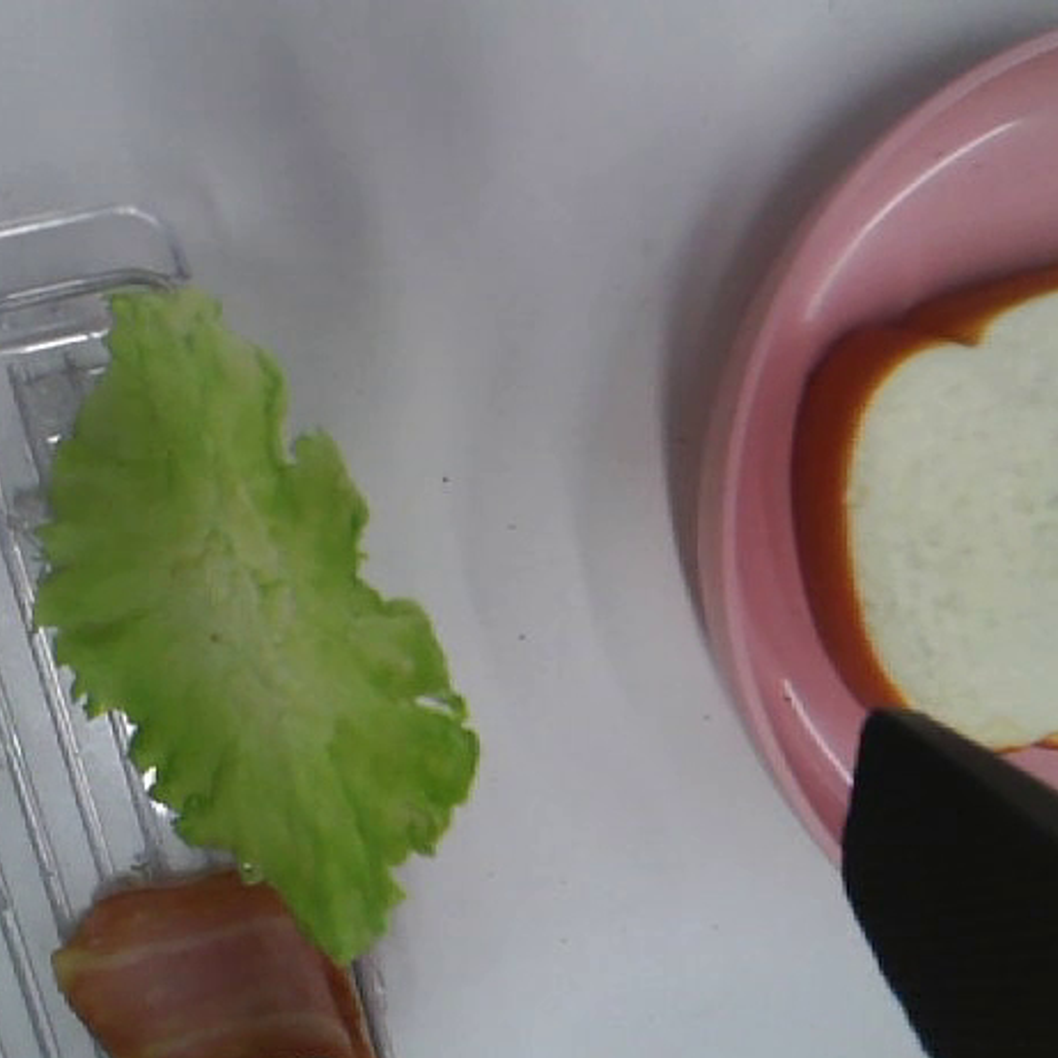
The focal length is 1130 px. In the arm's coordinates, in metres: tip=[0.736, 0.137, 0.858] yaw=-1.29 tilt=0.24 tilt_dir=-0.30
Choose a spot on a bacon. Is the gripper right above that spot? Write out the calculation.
Bacon: at (193, 976)
Going straight down, the gripper lands at: (356, 672)
Error right in the picture ~ -0.025 m
Error up in the picture ~ -0.091 m
Picture right, in the arm's axes = (cos(yaw), sin(yaw)) = (cos(-1.29), sin(-1.29)) = (0.277, -0.961)
Picture up, in the arm's axes = (-sin(yaw), cos(yaw)) = (0.961, 0.277)
Move = error right * picture right + error up * picture up = -0.025 * (0.277, -0.961) + (-0.091) * (0.961, 0.277) = (-0.094, -0.001) m
Goal = tip + move = (0.736, 0.137) + (-0.094, -0.001) = (0.642, 0.136) m
Length of the move = sqrt((-0.094)**2 + (-0.001)**2) = 0.094 m
Lined up (within 0.02 m)? 0.094 >= 0.02, so no
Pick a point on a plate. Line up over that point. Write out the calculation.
Plate: at (1010, 173)
Going straight down, the gripper lands at: (356, 672)
Error right in the picture ~ 0.149 m
Error up in the picture ~ 0.084 m
Picture right, in the arm's axes = (cos(yaw), sin(yaw)) = (cos(-1.29), sin(-1.29)) = (0.277, -0.961)
Picture up, in the arm's axes = (-sin(yaw), cos(yaw)) = (0.961, 0.277)
Move = error right * picture right + error up * picture up = 0.149 * (0.277, -0.961) + 0.084 * (0.961, 0.277) = (0.122, -0.120) m
Goal = tip + move = (0.736, 0.137) + (0.122, -0.120) = (0.858, 0.017) m
Length of the move = sqrt(0.122**2 + (-0.120)**2) = 0.171 m
Already lined up (within 0.02 m)? 0.171 >= 0.02, so no
